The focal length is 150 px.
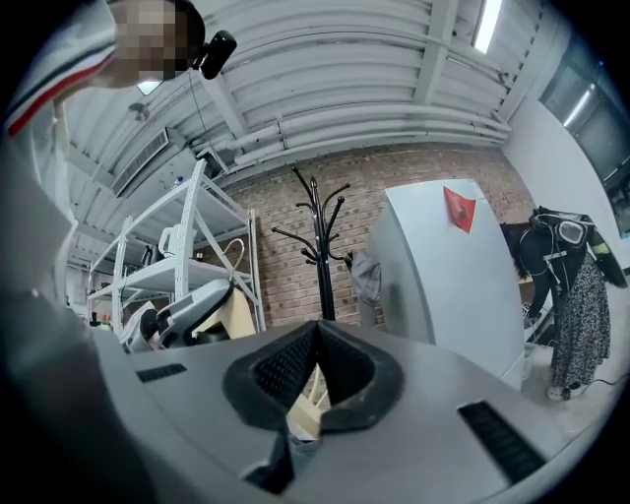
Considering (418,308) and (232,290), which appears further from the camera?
(418,308)

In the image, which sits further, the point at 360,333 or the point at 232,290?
the point at 232,290

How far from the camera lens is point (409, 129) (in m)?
1.169

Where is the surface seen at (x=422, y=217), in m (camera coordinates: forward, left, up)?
(0.448, -0.366, 0.115)

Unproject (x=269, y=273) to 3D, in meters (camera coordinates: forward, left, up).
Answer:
(1.127, 0.372, -0.180)

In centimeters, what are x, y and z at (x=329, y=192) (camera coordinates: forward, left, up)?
(125.3, -10.8, 50.6)

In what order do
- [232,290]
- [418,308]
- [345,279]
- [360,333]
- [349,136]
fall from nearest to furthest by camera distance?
1. [360,333]
2. [232,290]
3. [418,308]
4. [345,279]
5. [349,136]

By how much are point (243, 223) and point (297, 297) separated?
730 millimetres

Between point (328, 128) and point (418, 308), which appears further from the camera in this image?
point (328, 128)

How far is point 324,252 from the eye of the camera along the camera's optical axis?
57.6 centimetres

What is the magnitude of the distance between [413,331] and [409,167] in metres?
1.487

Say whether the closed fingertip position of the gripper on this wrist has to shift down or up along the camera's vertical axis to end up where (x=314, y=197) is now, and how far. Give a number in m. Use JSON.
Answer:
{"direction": "up", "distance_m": 0.285}

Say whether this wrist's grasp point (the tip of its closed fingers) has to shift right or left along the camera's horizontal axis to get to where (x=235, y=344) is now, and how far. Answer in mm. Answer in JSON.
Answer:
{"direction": "left", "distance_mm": 37}

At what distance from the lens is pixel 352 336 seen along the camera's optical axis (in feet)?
0.265

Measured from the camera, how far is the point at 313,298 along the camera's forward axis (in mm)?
1029

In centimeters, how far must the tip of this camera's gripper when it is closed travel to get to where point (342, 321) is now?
96.6

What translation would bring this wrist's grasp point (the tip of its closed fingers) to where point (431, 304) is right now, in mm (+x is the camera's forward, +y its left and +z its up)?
(265, -354, -112)

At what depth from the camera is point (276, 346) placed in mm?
68

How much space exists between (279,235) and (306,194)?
1.457ft

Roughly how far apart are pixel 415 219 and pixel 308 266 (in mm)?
794

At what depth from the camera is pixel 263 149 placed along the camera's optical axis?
115.9 centimetres

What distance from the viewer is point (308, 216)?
3.982 ft

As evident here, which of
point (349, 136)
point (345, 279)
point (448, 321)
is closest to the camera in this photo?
point (448, 321)

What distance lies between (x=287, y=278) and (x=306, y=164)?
1.118 metres

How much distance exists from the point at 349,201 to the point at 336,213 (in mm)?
807

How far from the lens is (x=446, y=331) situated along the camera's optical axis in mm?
340

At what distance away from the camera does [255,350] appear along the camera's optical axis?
0.062 metres
